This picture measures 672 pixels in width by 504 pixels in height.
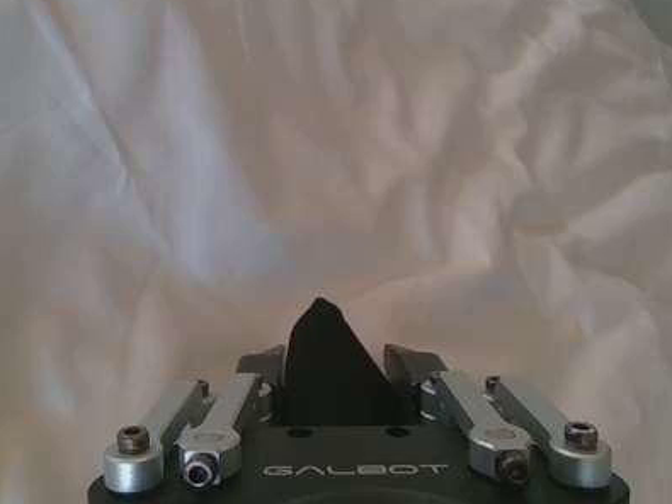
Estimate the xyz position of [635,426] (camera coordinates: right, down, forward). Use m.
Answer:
(0.130, 0.076, 0.304)

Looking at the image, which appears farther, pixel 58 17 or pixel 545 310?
pixel 545 310

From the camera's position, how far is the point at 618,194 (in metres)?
0.501

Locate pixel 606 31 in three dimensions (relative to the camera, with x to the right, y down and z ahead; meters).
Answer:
(0.348, -0.285, 0.866)

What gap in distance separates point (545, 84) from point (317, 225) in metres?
0.367

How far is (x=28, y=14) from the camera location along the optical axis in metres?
0.181

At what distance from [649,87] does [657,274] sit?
442 mm

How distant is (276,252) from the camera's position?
0.244m

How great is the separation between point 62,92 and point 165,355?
0.083 metres

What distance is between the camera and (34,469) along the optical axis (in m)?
0.155

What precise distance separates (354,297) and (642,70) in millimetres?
730

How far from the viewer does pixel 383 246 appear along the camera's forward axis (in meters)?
0.279

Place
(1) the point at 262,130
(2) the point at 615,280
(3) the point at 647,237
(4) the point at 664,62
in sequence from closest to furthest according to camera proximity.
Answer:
(1) the point at 262,130 < (2) the point at 615,280 < (3) the point at 647,237 < (4) the point at 664,62

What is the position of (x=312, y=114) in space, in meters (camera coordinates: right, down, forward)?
(-0.011, -0.061, 0.297)

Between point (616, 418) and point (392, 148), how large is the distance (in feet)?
0.508

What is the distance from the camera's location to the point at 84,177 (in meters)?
0.194

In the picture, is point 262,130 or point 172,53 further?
point 262,130

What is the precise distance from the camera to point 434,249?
0.969 ft

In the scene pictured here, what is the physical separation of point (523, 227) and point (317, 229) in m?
0.145

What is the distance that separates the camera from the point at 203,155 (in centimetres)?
23.0

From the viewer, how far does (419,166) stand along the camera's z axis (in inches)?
12.86

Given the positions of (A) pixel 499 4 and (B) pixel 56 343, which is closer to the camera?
(B) pixel 56 343

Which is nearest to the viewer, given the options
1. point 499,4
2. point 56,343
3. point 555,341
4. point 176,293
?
point 56,343
